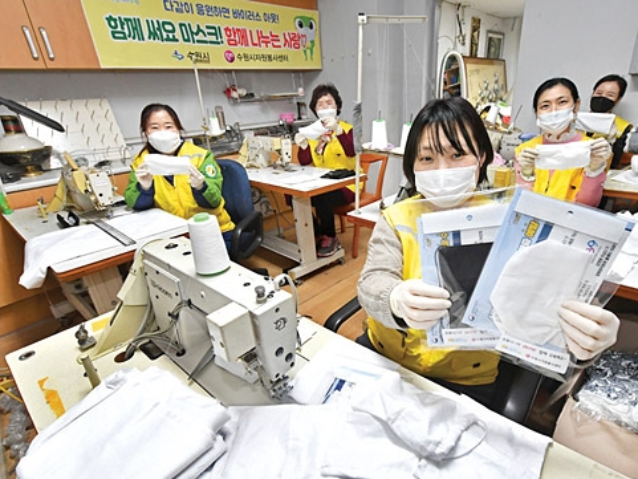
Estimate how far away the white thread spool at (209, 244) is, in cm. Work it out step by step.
Endpoints: (203, 212), (214, 275)
Real size: about 15.5 cm
Size in the image = sqrt((214 - 203)^2 + (275 - 212)^2) = 64 px
Focal length: about 340 px
Distance from the camera = focal length * real size / size in the image = 340 * 15.5 / 64 = 82.3 cm
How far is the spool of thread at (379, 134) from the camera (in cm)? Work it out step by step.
Endpoints: (377, 119), (380, 149)
Real size: about 19.3 cm
Size in the image = sqrt((380 - 377)^2 + (149 - 119)^2) = 30 px
Distance from the camera = focal length * real size / size in the image = 340 * 19.3 / 30 = 218.7 cm
